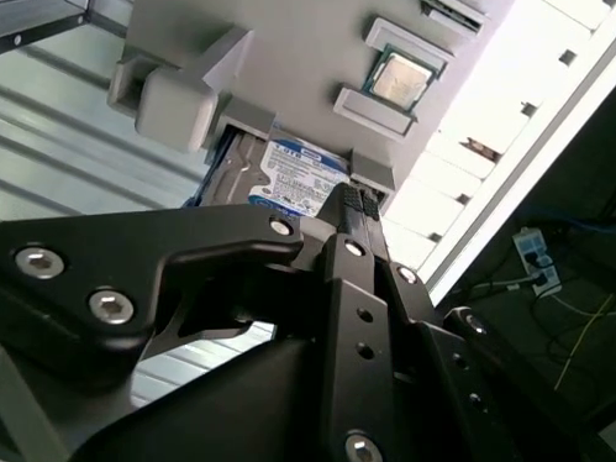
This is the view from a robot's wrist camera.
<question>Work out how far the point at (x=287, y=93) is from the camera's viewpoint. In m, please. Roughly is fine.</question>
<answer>About 0.34 m.</answer>
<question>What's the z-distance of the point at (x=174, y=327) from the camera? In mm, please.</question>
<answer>Somewhere near 99 mm.</answer>
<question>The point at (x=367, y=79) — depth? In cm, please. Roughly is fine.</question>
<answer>Looks like 33 cm.</answer>
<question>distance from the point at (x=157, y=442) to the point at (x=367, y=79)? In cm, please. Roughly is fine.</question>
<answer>My estimate is 31 cm.</answer>
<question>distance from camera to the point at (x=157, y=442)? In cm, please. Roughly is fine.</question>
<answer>Estimated at 6 cm.</answer>
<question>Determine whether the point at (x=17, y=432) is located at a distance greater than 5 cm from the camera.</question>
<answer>Yes</answer>
